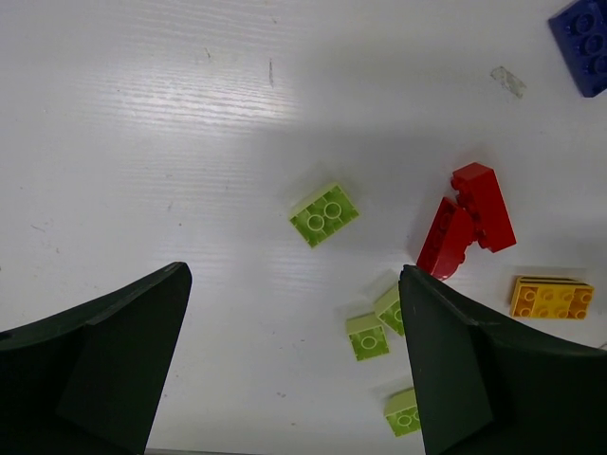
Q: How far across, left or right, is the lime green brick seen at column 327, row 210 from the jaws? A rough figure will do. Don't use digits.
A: One inch right.
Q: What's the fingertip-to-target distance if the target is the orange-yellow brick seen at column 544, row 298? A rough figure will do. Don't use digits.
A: Ten inches.
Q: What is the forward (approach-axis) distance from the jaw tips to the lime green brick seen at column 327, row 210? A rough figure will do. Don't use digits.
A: Four inches.
